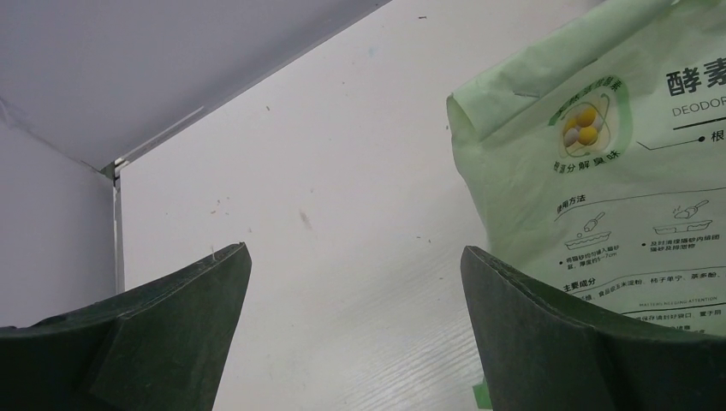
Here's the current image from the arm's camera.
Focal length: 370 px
Prompt: Could the gripper sweep through the whole left half of the photo and hit the part of the bag seen at column 588, row 123?
1) yes
2) no
Response: 2

Prompt: To bring the scoop seen at column 692, row 210 within the gripper's grasp, should the gripper travel toward the camera image's left side?
1) no
2) yes
Response: 1

